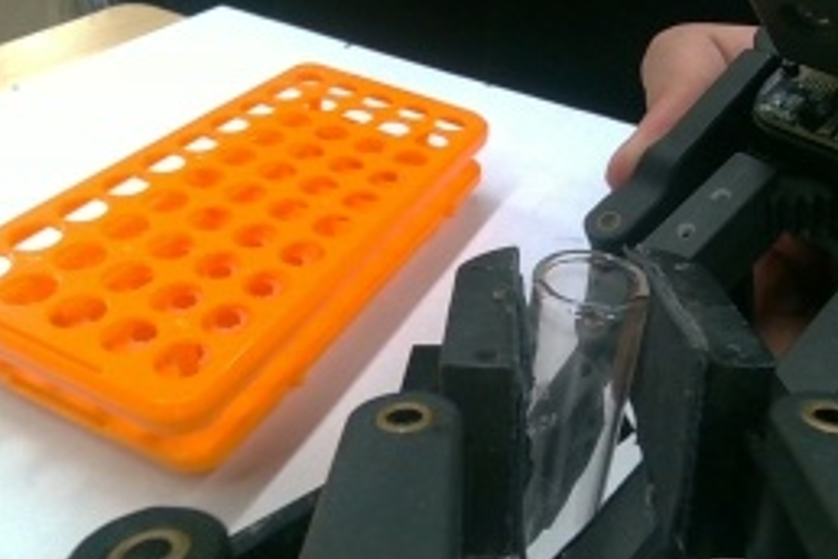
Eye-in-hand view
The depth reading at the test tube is 8 centimetres.
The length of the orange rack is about 23 centimetres.
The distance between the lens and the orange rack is 25 centimetres.
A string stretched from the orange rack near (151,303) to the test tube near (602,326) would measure 21 centimetres.
